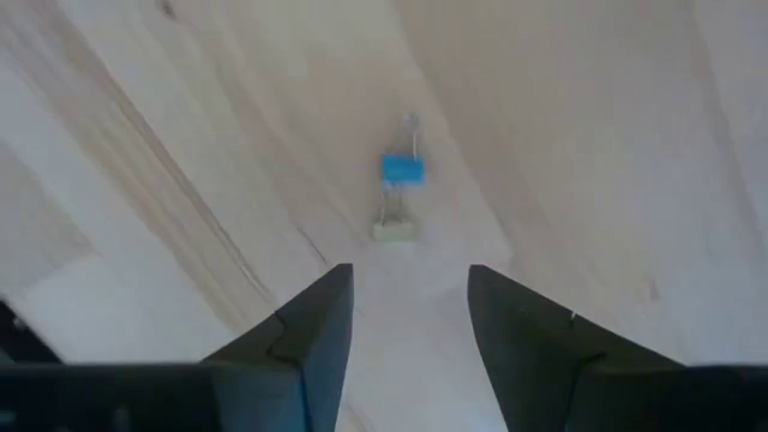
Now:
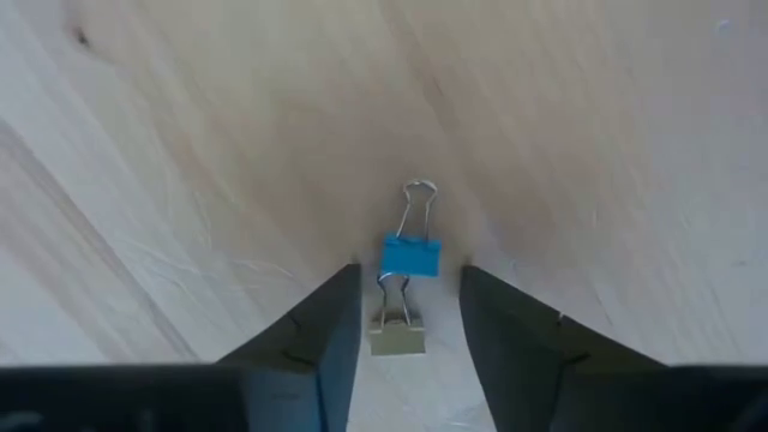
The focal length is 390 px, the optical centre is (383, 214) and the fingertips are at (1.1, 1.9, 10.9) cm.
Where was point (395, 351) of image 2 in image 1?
[390, 239]
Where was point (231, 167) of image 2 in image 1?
[271, 101]
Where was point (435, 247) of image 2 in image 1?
[420, 164]
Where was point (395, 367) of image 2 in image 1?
[393, 253]
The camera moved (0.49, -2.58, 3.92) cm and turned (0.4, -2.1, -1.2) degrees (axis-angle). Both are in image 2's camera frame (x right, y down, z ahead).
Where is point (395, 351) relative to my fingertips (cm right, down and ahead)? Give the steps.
In image 1: (390, 239)
Lens distortion: small
Corrected for the turn = (390, 239) rotated by (-0.4, 2.1, 1.2) degrees = (404, 242)
Disparity in y = 242 - 351 = -109 px
Pixels from centre = 242 - 214 = 28 px
Depth = (focal length * move down - pixels from centre * move ahead) / disparity = (390 * (-2.58) - 28 * 3.92) / (-109) = (-1006.2 - 109.76) / (-109) = -1115.96 / (-109) = 10.2 cm
Right of the camera = (x - centre x) * depth / focal length = (395 - 383) * 10.2 / 390 = 0.3 cm
Down from the camera = (y - centre y) * depth / focal length = (351 - 214) * 10.2 / 390 = 3.6 cm
Offset = (right, down, depth) - fingertips = (0.3, 3.6, 10.2) - (1.1, 1.9, 10.9) = (-0.8, 1.7, -0.7) cm
If I closed now, would that point be between the fingertips? maybe
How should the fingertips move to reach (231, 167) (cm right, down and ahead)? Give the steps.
In image 1: (271, 101)
Lens distortion: small
Corrected for the turn = (271, 101) rotated by (-0.4, 2.1, 1.2) degrees = (289, 103)
Disparity in y = 103 - 167 = -64 px
Pixels from centre = 103 - 214 = -111 px
Depth = (focal length * move down - pixels from centre * move ahead) / disparity = (390 * (-2.58) - (-111) * 3.92) / (-64) = (-1006.2 - (-435.12)) / (-64) = -571.08 / (-64) = 8.9 cm
Right of the camera = (x - centre x) * depth / focal length = (231 - 383) * 8.9 / 390 = -3.5 cm
Down from the camera = (y - centre y) * depth / focal length = (167 - 214) * 8.9 / 390 = -1.1 cm
Offset = (right, down, depth) - fingertips = (-3.5, -1.1, 8.9) - (1.1, 1.9, 10.9) = (-4.6, -3.0, -2.0) cm
If I closed now, would that point be between the fingertips? no
